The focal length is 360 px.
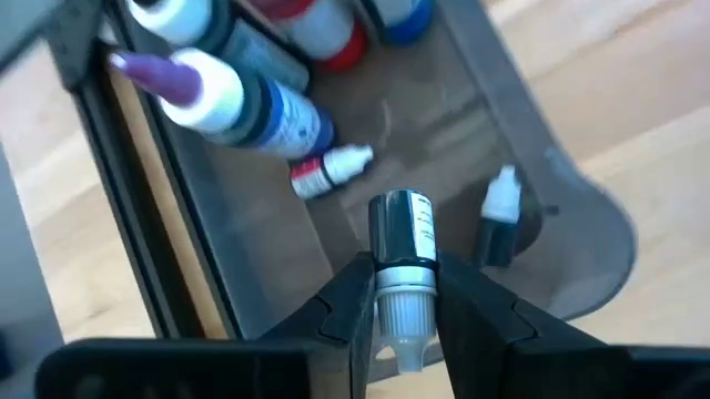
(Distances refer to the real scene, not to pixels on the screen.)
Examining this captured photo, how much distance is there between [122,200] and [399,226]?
238 mm

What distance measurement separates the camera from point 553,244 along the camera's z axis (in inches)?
7.06

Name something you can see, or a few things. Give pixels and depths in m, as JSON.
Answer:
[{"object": "small dark food coloring bottle", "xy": [402, 226], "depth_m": 0.095}]

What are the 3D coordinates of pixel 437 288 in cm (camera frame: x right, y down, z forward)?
(2.0, 2.1, 9.0)

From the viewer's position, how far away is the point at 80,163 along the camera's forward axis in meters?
0.287

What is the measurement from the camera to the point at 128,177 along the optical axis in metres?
0.255

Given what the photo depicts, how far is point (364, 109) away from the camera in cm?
21.0

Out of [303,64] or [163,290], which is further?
[163,290]

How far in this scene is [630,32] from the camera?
0.550ft

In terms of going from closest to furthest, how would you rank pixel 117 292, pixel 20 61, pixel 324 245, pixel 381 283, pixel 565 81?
pixel 381 283
pixel 565 81
pixel 324 245
pixel 117 292
pixel 20 61

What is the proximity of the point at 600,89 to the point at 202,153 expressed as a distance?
237mm

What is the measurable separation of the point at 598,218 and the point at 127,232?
29.3 centimetres

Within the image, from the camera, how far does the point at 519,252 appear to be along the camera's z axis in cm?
18.4

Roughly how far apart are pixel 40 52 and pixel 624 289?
0.450 m

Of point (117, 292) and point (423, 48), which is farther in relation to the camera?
point (117, 292)

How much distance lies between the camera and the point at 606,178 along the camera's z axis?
0.171m

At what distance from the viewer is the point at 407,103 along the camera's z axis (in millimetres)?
202

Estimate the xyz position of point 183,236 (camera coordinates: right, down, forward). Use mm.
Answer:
(-124, 23, 254)
